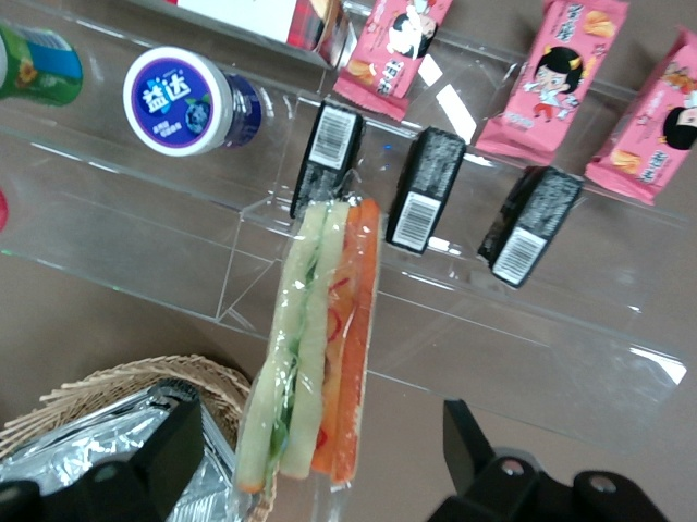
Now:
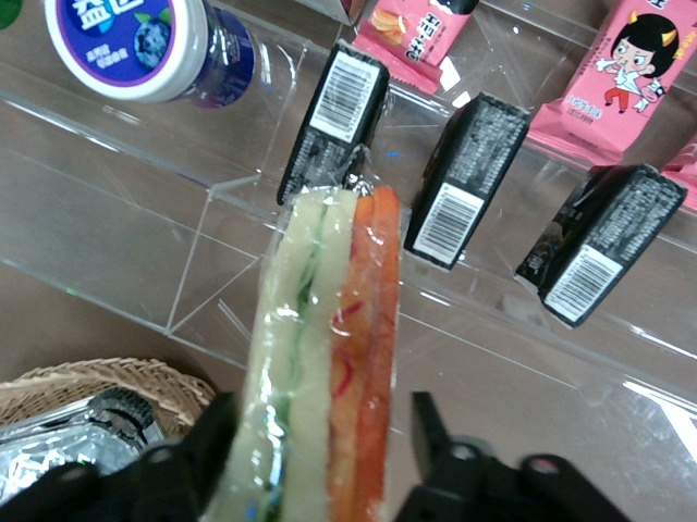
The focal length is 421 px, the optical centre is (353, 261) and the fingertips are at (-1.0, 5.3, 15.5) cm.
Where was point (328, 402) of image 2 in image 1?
[324, 343]
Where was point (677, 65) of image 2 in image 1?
[585, 83]
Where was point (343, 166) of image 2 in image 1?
[336, 187]
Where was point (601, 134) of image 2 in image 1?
[535, 139]
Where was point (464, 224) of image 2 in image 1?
[428, 220]
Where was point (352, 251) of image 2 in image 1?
[344, 244]
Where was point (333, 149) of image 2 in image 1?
[328, 175]
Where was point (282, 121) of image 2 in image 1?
[286, 153]
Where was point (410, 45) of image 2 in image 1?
[379, 84]
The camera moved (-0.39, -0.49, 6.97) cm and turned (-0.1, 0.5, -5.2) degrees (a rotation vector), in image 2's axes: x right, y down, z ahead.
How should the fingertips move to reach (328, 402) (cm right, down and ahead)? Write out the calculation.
Match in image 1: (324, 343)
Lens distortion: small
With the camera's turn undone = (324, 343) rotated by (0.1, -0.5, 5.2) degrees = (313, 339)
Disparity in y = 339 - 402 = -63 px
Pixels from centre = 339 - 261 = 78 px
Depth = (focal length * move down - pixels from centre * move ahead) / disparity = (421 * (-0.49) - 78 * 6.97) / (-63) = (-206.29 - 543.66) / (-63) = -749.95 / (-63) = 11.9 cm
Right of the camera = (x - centre x) * depth / focal length = (328 - 353) * 11.9 / 421 = -0.7 cm
Down from the camera = (y - centre y) * depth / focal length = (402 - 261) * 11.9 / 421 = 4.0 cm
From the fingertips = (right, down, depth) - fingertips = (-0.7, 4.0, 11.9) - (-1.0, 5.3, 15.5) = (0.3, -1.3, -3.6) cm
Would the fingertips close on that exact spot? maybe
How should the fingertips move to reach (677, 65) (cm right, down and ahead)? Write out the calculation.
Match in image 1: (585, 83)
Lens distortion: small
With the camera's turn undone = (585, 83) rotated by (0.1, -0.5, 5.2) degrees = (596, 105)
Disparity in x = 596 - 677 = -81 px
Pixels from centre = 596 - 353 = 243 px
Depth = (focal length * move right - pixels from centre * move ahead) / disparity = (421 * (-0.39) - 243 * 6.97) / (-81) = (-164.19 - 1693.71) / (-81) = -1857.9 / (-81) = 22.9 cm
Right of the camera ≈ 17.9 cm
Down from the camera ≈ -10.8 cm
From the fingertips = (right, down, depth) - fingertips = (17.9, -10.8, 22.9) - (-1.0, 5.3, 15.5) = (18.9, -16.1, 7.4) cm
Would the fingertips close on that exact spot? no
